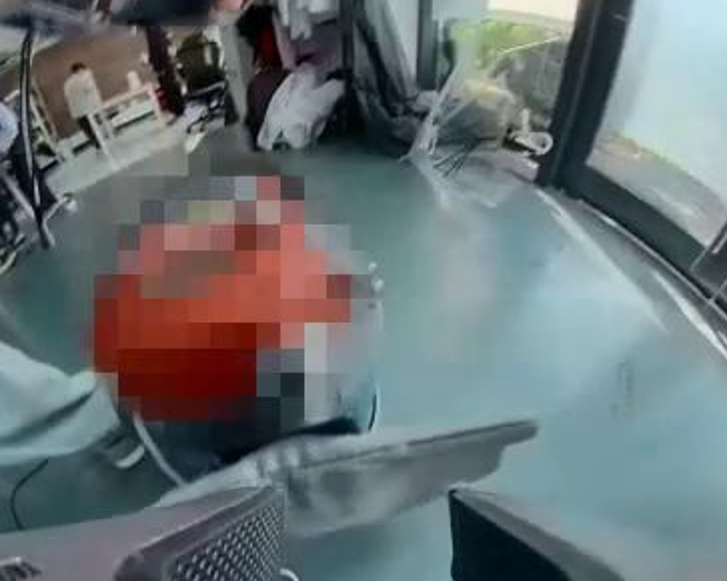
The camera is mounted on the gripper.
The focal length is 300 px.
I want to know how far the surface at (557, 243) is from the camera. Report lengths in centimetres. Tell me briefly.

Roughly 86.0 centimetres from the viewpoint.

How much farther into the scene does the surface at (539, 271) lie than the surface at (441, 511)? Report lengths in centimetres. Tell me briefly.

37.6 centimetres behind.

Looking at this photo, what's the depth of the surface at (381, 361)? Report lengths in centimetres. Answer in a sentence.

It's roughly 59.6 centimetres from the lens.

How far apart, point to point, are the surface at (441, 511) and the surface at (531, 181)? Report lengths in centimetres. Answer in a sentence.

I get 126.1 centimetres.

